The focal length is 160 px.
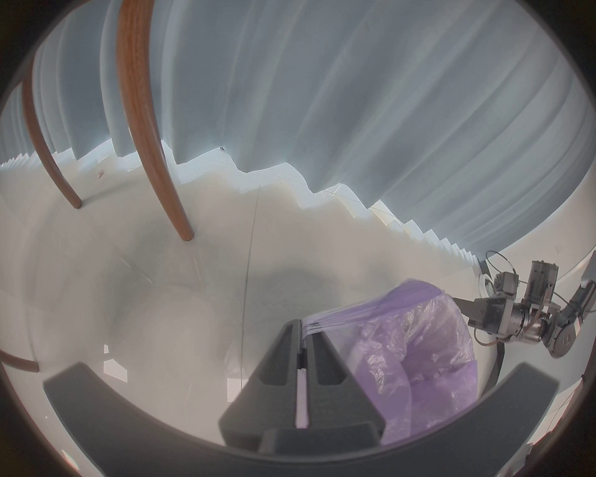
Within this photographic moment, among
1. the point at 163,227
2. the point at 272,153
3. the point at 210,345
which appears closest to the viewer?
the point at 210,345

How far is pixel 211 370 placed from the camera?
7.66 inches

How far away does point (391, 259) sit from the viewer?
0.48 metres

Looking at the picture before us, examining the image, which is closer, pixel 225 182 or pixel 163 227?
pixel 163 227

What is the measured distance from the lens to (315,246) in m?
0.39

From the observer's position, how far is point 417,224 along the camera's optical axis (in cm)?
63.0

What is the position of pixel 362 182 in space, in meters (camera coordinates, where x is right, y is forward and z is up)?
(0.208, 0.483, 0.186)

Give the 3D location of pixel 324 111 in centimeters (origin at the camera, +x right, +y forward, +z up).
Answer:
(5.8, 29.9, 28.7)

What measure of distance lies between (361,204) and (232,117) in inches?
19.33

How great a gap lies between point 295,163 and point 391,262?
1.405 feet

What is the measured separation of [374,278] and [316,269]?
187 millimetres

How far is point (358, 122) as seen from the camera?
10.49 inches

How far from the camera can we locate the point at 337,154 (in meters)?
0.34

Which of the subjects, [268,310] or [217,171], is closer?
[268,310]

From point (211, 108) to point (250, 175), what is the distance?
0.653 ft

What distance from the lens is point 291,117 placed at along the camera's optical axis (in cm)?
30.4

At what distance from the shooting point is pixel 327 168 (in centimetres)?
37.6

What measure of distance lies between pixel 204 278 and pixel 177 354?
142mm

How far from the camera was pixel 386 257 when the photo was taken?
47.7 cm

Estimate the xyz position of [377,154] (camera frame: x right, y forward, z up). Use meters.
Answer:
(0.231, 0.403, 0.246)

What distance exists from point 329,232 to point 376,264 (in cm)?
17.4

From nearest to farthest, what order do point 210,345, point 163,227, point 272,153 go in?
point 210,345 → point 163,227 → point 272,153

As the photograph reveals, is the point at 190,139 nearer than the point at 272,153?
Yes
